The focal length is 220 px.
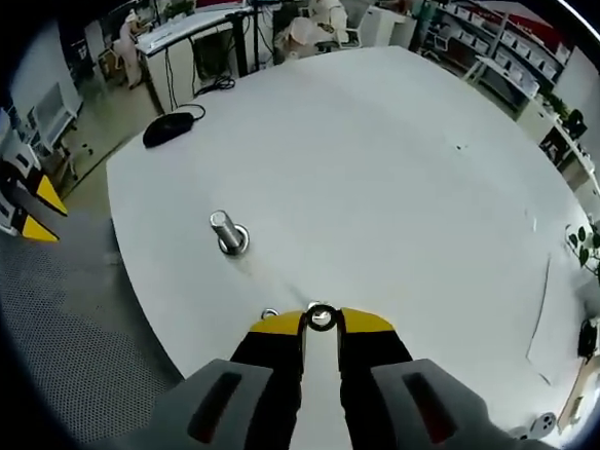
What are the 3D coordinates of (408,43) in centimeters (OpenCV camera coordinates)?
(183.7, -316.7, 243.0)

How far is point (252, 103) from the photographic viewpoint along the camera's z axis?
0.376 m

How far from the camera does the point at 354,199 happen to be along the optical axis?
0.275m

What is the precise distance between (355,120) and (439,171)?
0.571 ft

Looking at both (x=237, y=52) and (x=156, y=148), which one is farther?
(x=237, y=52)

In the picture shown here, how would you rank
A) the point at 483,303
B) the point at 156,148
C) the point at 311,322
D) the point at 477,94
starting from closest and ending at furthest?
the point at 311,322
the point at 483,303
the point at 156,148
the point at 477,94

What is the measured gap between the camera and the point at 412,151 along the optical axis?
323mm

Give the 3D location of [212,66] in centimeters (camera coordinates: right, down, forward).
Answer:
(-98.7, -168.3, 173.6)

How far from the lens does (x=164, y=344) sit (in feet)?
0.615

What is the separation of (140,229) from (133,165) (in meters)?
0.153

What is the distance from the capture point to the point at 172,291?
21.7 centimetres

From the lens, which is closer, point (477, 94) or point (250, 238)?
point (250, 238)

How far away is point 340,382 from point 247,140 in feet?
1.167

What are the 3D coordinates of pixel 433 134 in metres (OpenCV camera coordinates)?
(0.268, -0.183, 0.352)

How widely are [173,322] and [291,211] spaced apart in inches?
7.85

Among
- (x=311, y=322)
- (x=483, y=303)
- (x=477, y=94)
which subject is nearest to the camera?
(x=311, y=322)

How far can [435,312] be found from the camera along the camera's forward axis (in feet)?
0.679

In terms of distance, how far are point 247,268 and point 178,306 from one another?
0.320 feet

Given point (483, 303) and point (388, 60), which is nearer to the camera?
point (483, 303)

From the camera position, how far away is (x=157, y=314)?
20.3 cm

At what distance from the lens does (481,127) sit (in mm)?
395

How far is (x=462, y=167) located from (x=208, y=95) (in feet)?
1.845

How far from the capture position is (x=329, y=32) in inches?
60.31
